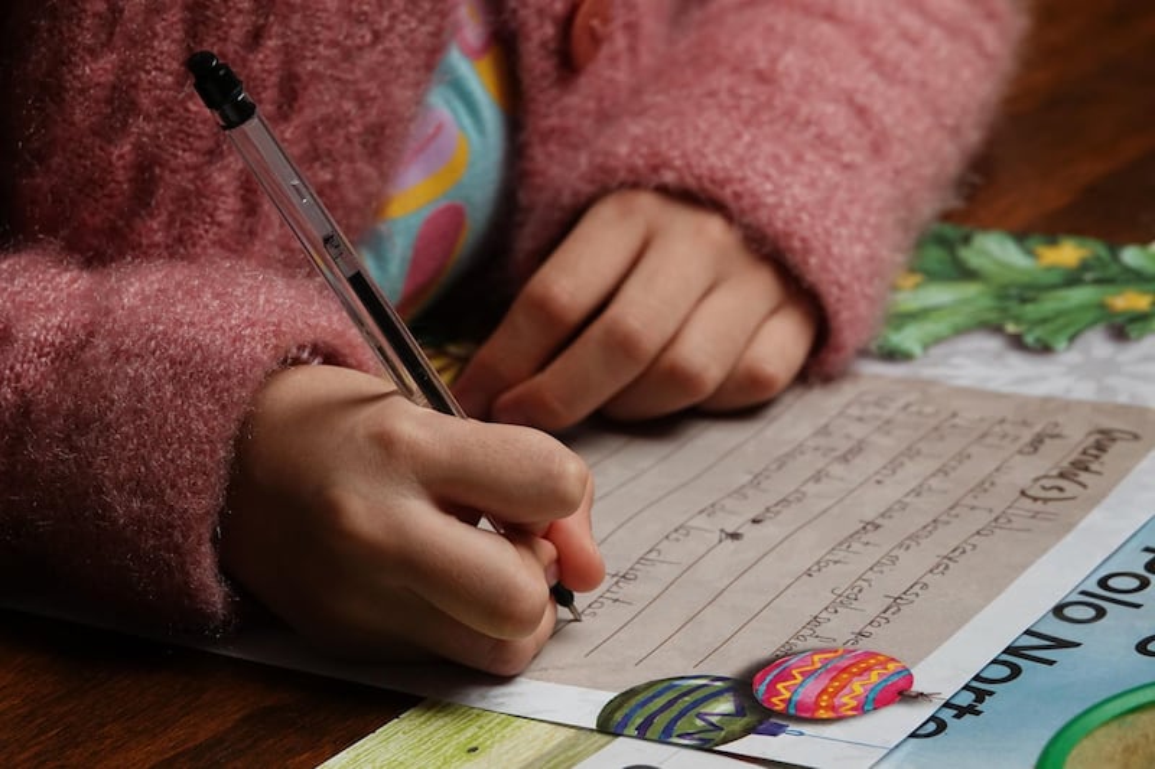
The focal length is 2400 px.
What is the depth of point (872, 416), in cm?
58.4
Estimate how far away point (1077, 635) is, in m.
0.473
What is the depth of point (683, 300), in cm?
58.1
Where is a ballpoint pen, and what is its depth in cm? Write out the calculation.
Pixel: (329, 250)
Edge pixels: (195, 55), (581, 618)
Apparent size = sqrt((581 - 195)**2 + (618 - 55)**2) = 683 px
Real size ~ 13.5 cm
Distance = focal length * real size / apparent size = 2400 * 13.5 / 683 = 47.4 cm
